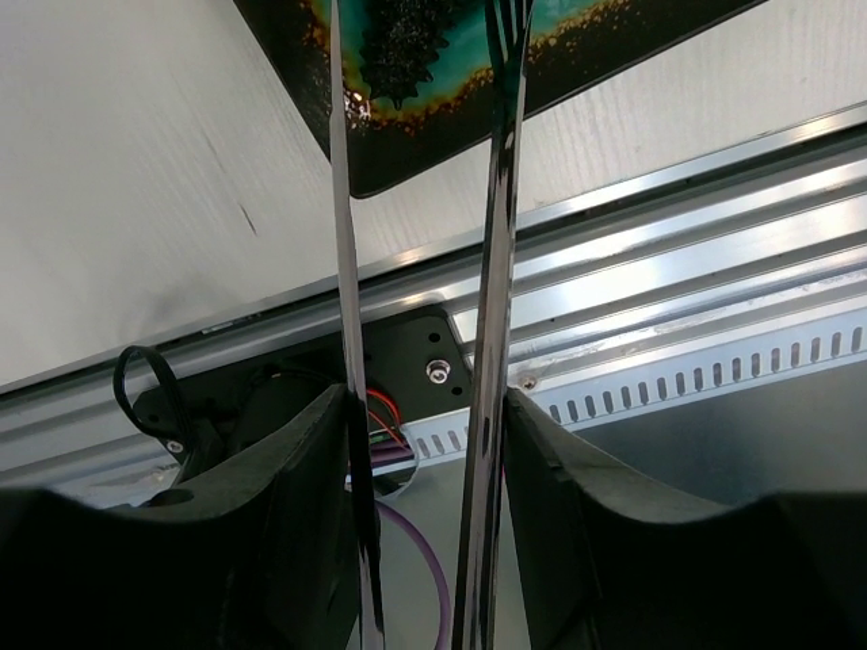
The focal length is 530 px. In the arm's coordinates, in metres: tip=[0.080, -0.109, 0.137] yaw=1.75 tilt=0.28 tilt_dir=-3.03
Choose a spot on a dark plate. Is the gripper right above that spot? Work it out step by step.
Dark plate: at (404, 134)
Where the gripper would land: (427, 222)
Offset right in the picture ≈ -0.010 m
Offset up in the picture ≈ 0.047 m
Picture right, in the arm's axes = (cos(yaw), sin(yaw)) = (cos(1.75), sin(1.75)) = (-0.178, 0.984)
Picture up, in the arm's axes = (-sin(yaw), cos(yaw)) = (-0.984, -0.178)
Move = offset right × picture right + offset up × picture up = -0.010 × (-0.178, 0.984) + 0.047 × (-0.984, -0.178) = (-0.044, -0.018) m
New position = tip + move = (0.080, -0.109) + (-0.044, -0.018) = (0.036, -0.127) m
Distance to move = √((-0.044)² + (-0.018)²) = 0.048 m
Lined up (within 0.02 m)? 0.048 ≥ 0.02, so no
